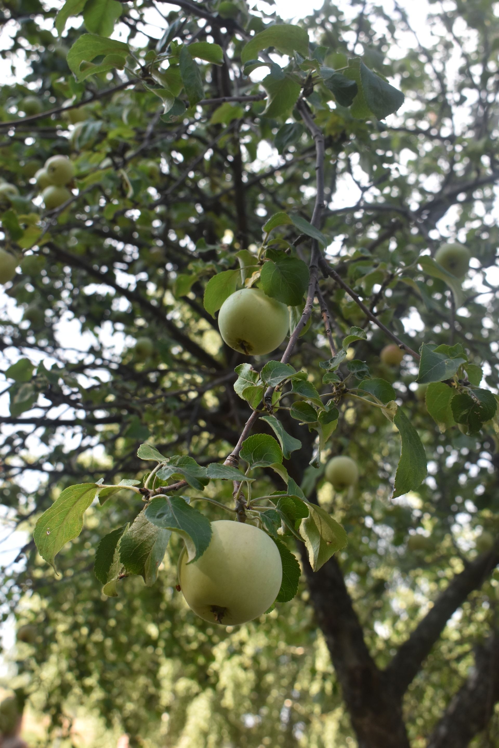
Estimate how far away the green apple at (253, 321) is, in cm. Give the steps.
Opposite edges: (218, 321), (289, 321)
Real size ≈ 20.3 cm
Size in the image = 289 - 218 = 71 px
Focal length ≈ 500 px
Distance from the camera = focal length · real size / size in the image = 500 · 20.3 / 71 = 143.0 cm
